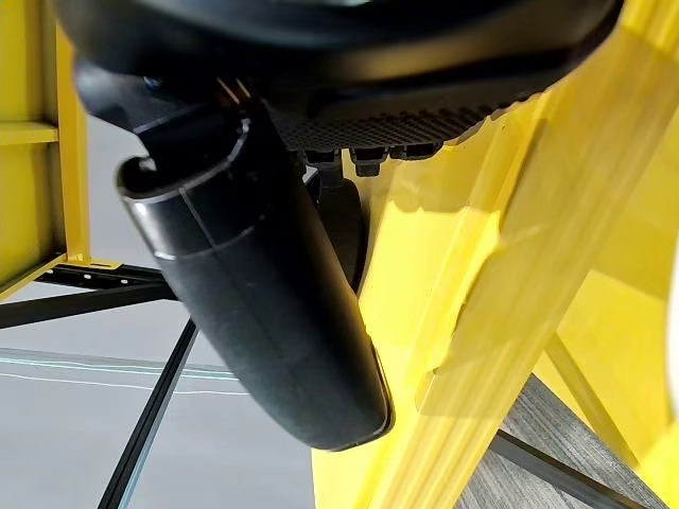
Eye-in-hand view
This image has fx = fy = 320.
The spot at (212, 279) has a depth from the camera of 0.05 meters.
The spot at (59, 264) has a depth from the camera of 0.53 meters.
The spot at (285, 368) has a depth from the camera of 0.06 meters.
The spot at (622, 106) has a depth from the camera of 0.09 meters.
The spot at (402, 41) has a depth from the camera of 0.04 meters.
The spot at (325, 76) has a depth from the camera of 0.05 meters.
